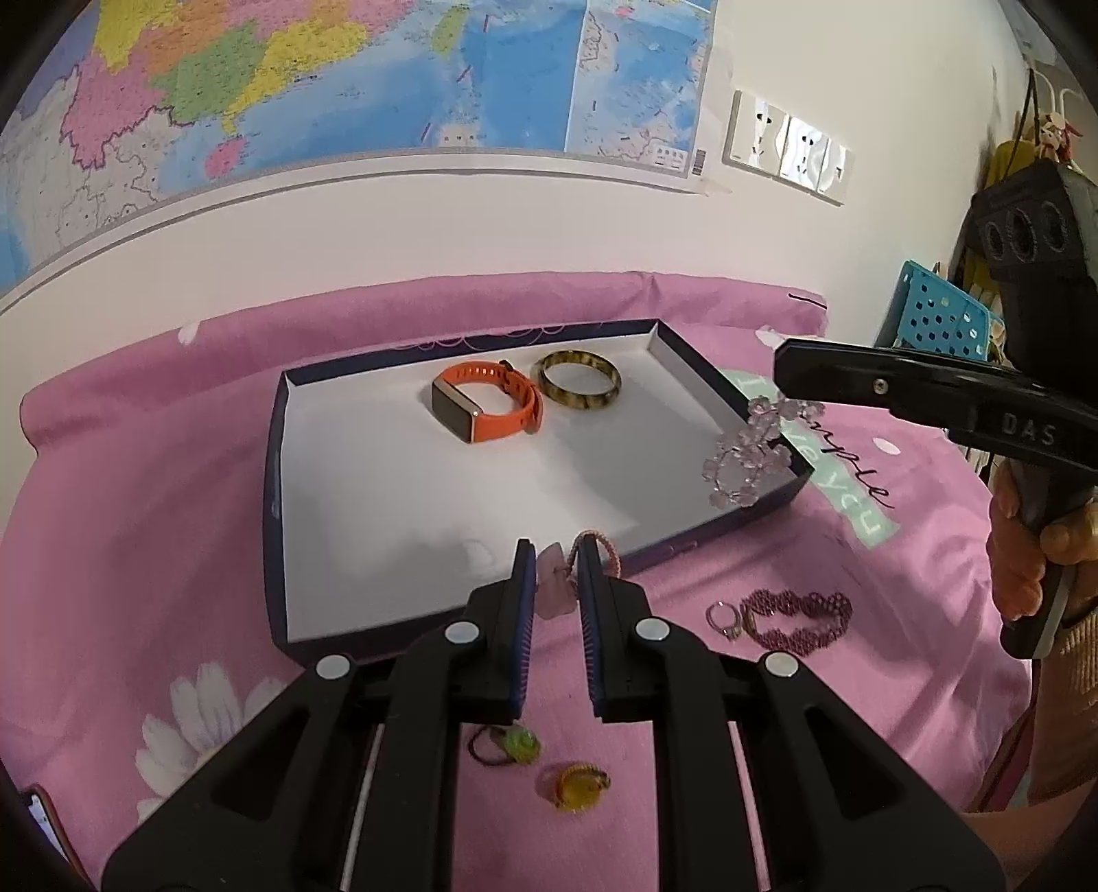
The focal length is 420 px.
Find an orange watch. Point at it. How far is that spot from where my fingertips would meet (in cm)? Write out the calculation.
Where the fingertips would meet: pixel (552, 553), depth ≈ 13.1 cm
Orange watch: pixel (451, 407), depth ≈ 24.0 cm
Forward = object depth − fingertip depth = 24.0 − 13.1 = 10.9 cm
Right of the fingertips ≈ -5.9 cm
Down from the fingertips ≈ -5.6 cm
Straight-line distance = √(forward² + right² + down²) = √(10.9² + (-5.9)² + (-5.6)²) = 13.6 cm
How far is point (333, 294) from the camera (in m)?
0.295
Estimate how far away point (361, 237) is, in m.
0.282
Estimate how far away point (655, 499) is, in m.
0.237
